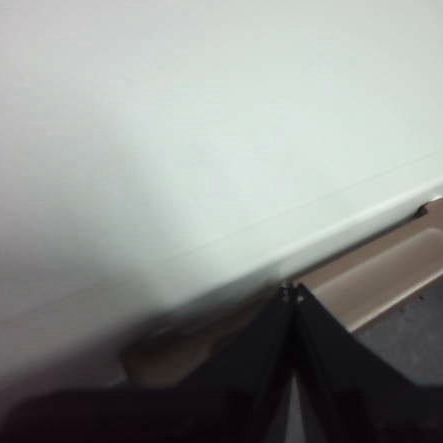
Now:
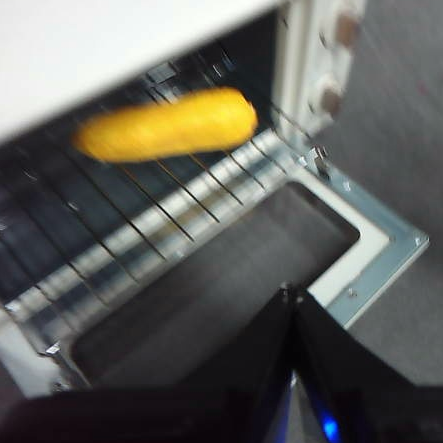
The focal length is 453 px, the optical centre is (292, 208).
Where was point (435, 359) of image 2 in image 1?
out of view
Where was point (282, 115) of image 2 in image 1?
hidden
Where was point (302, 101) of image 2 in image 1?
hidden
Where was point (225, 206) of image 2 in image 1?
hidden
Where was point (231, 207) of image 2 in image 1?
hidden
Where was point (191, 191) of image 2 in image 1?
hidden
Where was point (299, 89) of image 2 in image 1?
out of view
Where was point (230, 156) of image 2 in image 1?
hidden
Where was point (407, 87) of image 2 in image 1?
out of view
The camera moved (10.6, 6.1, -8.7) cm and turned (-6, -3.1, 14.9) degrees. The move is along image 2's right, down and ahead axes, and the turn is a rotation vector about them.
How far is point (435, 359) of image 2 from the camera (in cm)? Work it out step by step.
Same point in image 1: out of view, so can't triangulate
Depth by eye ≈ 36.6 cm
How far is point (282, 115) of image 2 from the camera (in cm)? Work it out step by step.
Same point in image 1: hidden, so can't triangulate
Depth by eye ≈ 39.3 cm
